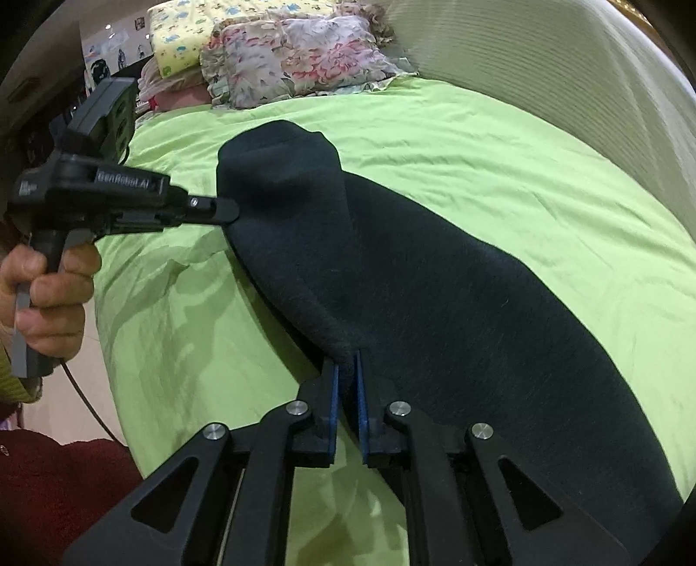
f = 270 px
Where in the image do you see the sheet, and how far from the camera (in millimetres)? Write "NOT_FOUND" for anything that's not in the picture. (522, 173), 254 mm
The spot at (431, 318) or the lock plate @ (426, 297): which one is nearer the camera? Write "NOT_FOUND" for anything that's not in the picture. NOT_FOUND
